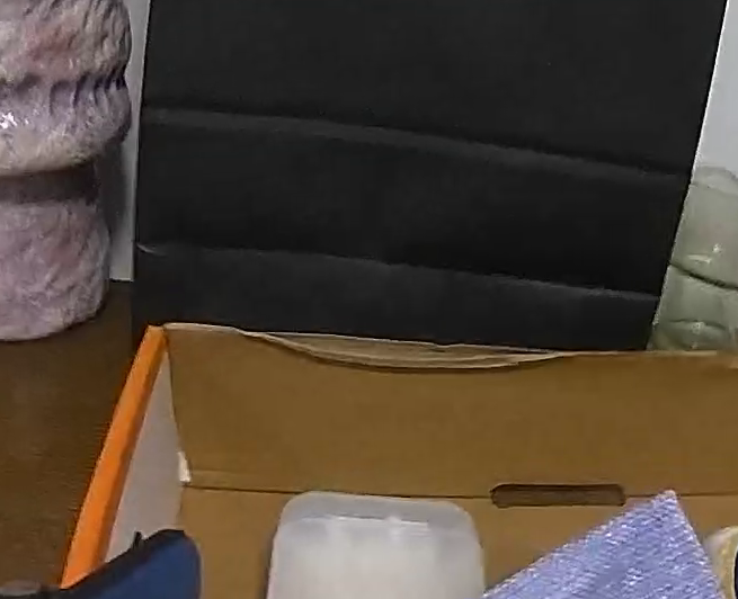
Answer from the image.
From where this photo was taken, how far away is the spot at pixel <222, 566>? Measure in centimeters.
28.4 cm or so.
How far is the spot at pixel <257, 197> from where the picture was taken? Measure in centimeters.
I'd say 37.7 cm.
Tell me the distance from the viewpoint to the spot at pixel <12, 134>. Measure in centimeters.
Approximately 35.8 cm.
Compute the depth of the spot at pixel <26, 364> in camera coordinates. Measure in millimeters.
Maybe 400 mm.
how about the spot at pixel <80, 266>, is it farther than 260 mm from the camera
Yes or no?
yes
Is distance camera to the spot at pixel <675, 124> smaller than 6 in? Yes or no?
no
